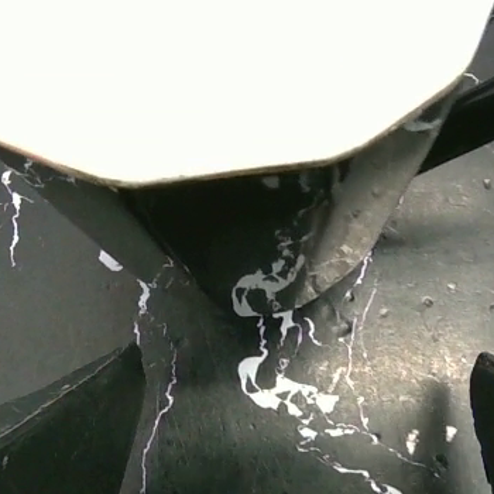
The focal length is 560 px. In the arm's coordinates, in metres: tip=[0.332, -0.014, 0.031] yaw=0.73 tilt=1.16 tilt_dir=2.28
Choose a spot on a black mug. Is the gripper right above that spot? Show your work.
Black mug: at (278, 237)
Where the gripper would land: (301, 377)
Gap right in the image ~ -0.005 m
Gap up in the image ~ 0.010 m
Image right, in the arm's axes = (cos(yaw), sin(yaw)) = (cos(0.73), sin(0.73)) = (0.745, 0.667)
Image up, in the arm's axes = (-sin(yaw), cos(yaw)) = (-0.667, 0.745)
Move = gap right * image right + gap up * image up = -0.005 * (0.745, 0.667) + 0.010 * (-0.667, 0.745) = (-0.010, 0.004) m
Goal = tip + move = (0.332, -0.014) + (-0.010, 0.004) = (0.322, -0.010) m
Distance to move = sqrt((-0.010)**2 + 0.004**2) = 0.011 m
Lined up (within 0.02 m)? 0.011 < 0.02, so yes
